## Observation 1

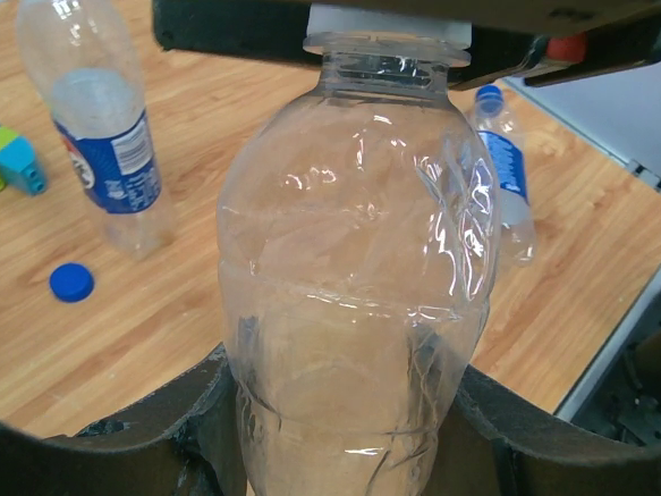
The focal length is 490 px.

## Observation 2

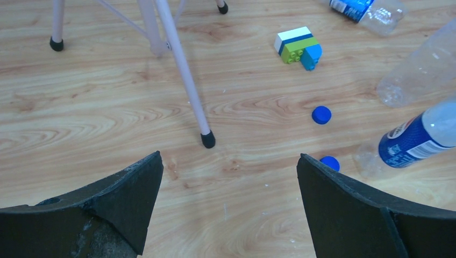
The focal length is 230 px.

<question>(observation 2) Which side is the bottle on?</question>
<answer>right</answer>
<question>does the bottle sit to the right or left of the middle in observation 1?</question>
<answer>left</answer>
